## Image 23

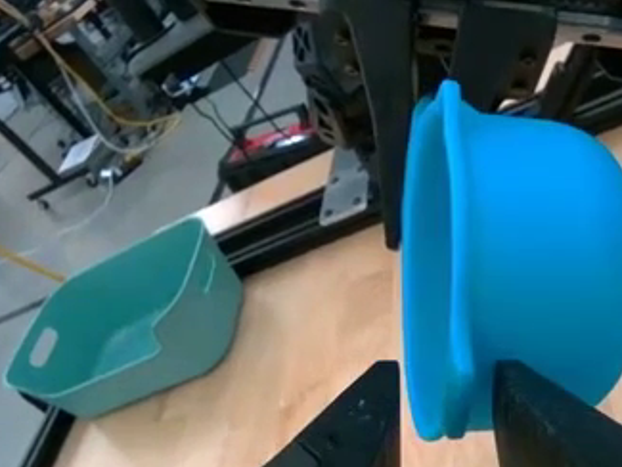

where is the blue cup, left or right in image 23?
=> right
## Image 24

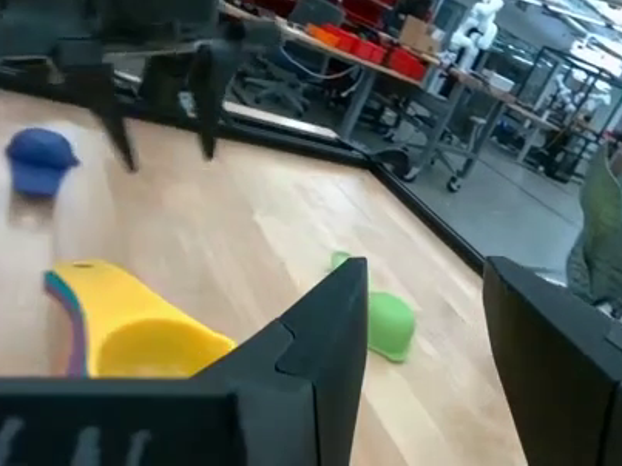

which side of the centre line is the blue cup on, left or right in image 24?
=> left
